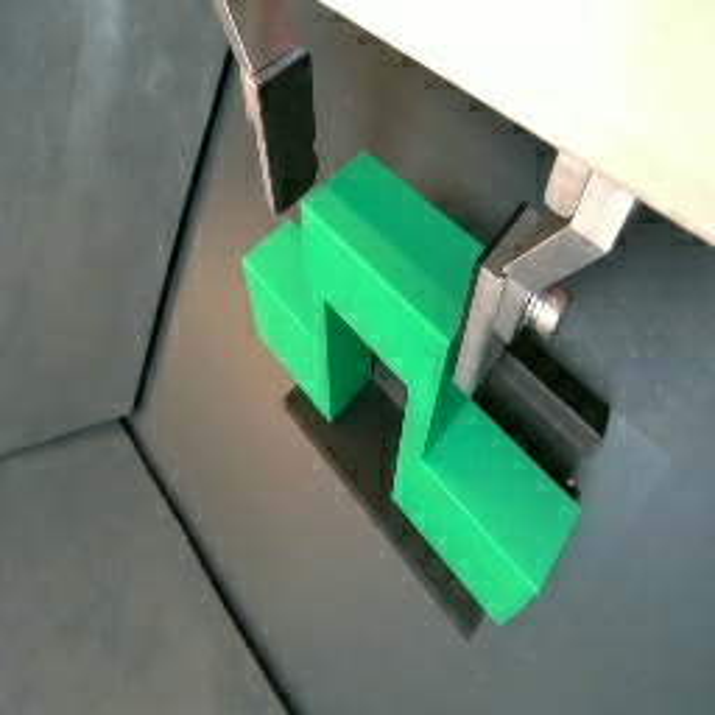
The spot at (599, 395) or the spot at (356, 381), which one's closer? Answer in a sentence.
Answer: The nearer one is the spot at (599, 395).
Which of these is closer to the viewer: the spot at (261, 149) or the spot at (420, 333)? Answer in a sentence.
Answer: The closer one is the spot at (420, 333).
Is it the spot at (37, 361) or the spot at (554, 442) that's closer to the camera? Tell me briefly.
Answer: the spot at (554, 442)
Depth reading at the spot at (660, 361)? Tell me briefly.
Answer: Approximately 16.9 cm.
How far apart, point to point, are the spot at (261, 149) and the spot at (37, 361)? Tell me briefly.
Answer: Estimated: 28.5 cm.
